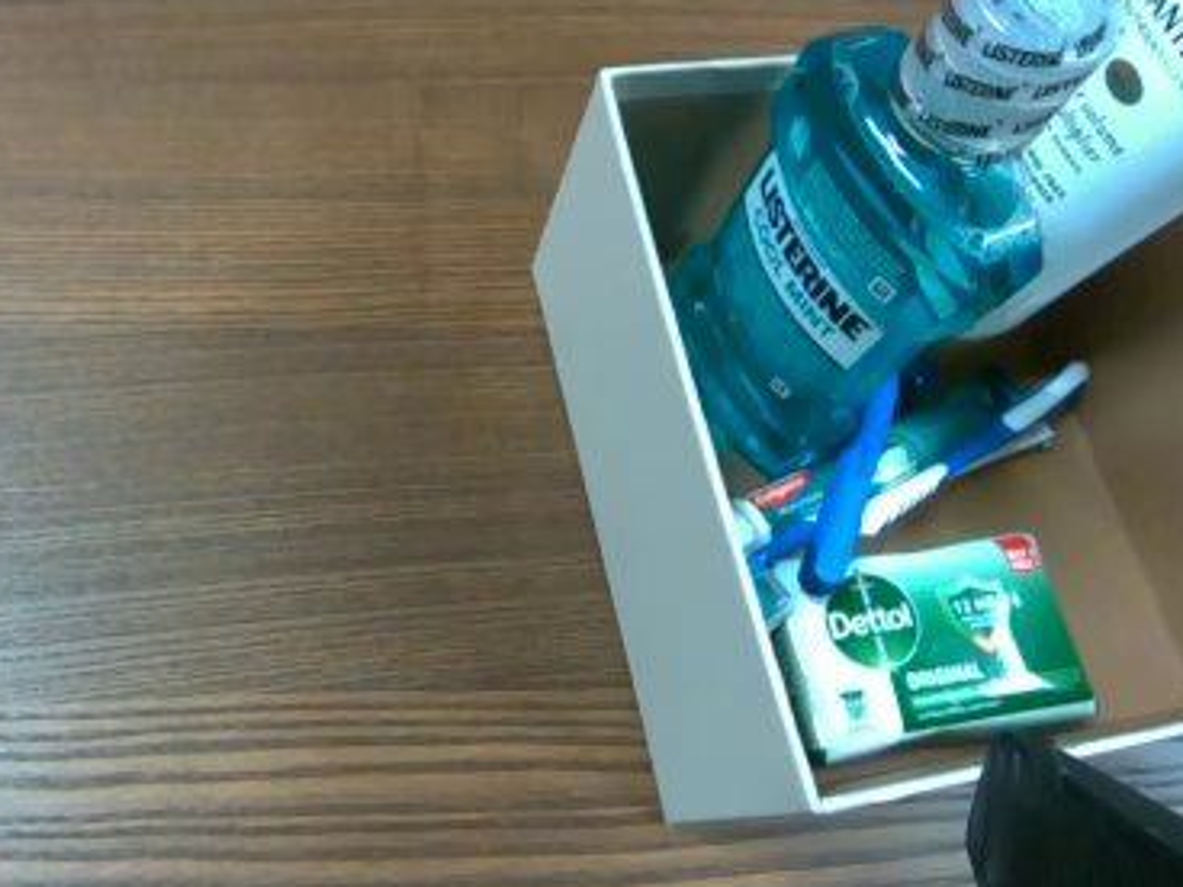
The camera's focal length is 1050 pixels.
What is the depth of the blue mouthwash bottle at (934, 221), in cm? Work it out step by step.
Actual size ≈ 7.1 cm
Edges: (771, 127), (1030, 277)
Size in pixels = √((1030 - 771)² + (277 - 127)²) = 299 px
Distance = focal length × actual size / size in pixels = 1050 × 7.1 / 299 = 24.9 cm
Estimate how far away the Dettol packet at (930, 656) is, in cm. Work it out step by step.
Actual size ≈ 5.1 cm
Edges: (913, 555), (944, 735)
Size in pixels = √((944 - 913)² + (735 - 555)²) = 183 px
Distance = focal length × actual size / size in pixels = 1050 × 5.1 / 183 = 29.3 cm
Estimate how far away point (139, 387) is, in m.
0.328
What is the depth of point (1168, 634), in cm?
33.6
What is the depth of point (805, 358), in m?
0.283
